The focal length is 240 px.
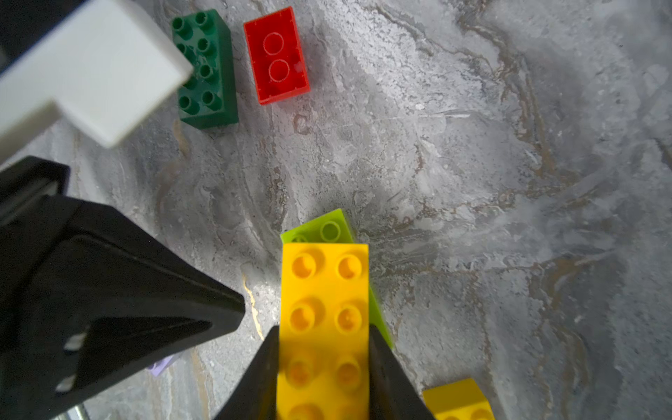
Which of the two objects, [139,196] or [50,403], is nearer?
[50,403]

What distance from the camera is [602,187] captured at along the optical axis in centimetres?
13.8

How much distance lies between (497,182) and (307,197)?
0.391ft

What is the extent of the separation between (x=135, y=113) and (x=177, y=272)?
6.9 centimetres

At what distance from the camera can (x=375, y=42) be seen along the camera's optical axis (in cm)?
15.4

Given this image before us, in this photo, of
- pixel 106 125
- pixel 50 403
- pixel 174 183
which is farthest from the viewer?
pixel 174 183

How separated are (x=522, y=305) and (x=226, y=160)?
209mm

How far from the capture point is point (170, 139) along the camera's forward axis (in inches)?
6.72

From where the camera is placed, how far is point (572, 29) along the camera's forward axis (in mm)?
141

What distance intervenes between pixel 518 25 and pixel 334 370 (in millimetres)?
204

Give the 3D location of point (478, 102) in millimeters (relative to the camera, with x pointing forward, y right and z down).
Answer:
(147, 95, -60)

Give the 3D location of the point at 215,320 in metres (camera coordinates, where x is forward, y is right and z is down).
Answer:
(0.116, -0.055, 0.053)

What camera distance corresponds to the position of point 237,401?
6.1cm

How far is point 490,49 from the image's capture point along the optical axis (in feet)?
0.48

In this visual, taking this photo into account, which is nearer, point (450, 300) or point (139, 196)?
point (450, 300)

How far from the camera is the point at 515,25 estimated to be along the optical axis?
14.4 centimetres

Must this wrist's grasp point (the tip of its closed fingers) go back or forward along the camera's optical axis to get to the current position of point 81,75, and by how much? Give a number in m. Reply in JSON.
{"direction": "back", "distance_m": 0.039}

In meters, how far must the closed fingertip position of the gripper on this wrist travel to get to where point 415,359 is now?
0.09

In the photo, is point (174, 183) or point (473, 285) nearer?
point (473, 285)

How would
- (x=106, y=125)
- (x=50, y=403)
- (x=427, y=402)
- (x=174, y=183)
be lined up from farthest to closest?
(x=174, y=183) → (x=427, y=402) → (x=50, y=403) → (x=106, y=125)

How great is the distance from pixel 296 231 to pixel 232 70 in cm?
11.9

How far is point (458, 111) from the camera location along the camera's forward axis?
0.15m

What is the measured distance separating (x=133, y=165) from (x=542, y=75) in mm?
281

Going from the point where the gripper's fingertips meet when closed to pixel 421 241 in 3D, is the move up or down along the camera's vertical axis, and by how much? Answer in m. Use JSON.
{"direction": "up", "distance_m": 0.029}

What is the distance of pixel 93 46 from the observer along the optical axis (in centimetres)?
5.5

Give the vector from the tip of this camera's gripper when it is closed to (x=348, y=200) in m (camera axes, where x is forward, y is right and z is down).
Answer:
(0.060, 0.014, -0.054)

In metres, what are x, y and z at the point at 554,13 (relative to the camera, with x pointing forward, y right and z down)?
(0.142, 0.139, -0.108)
